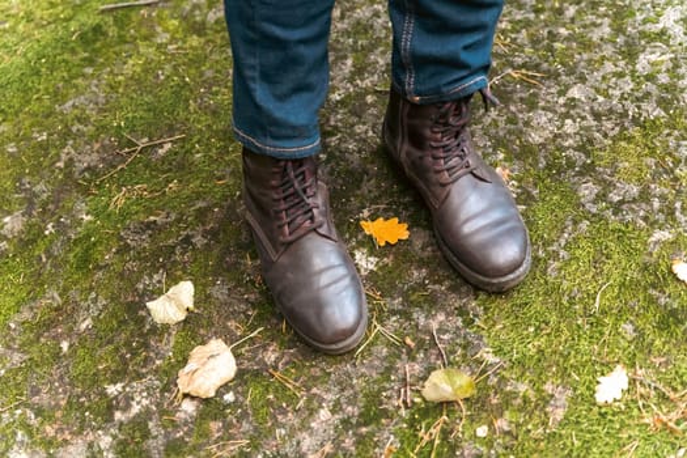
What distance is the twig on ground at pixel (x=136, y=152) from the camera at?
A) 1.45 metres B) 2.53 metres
A
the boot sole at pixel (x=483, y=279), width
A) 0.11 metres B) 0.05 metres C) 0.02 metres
A
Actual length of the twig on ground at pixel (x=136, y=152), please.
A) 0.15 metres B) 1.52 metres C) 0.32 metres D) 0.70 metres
A
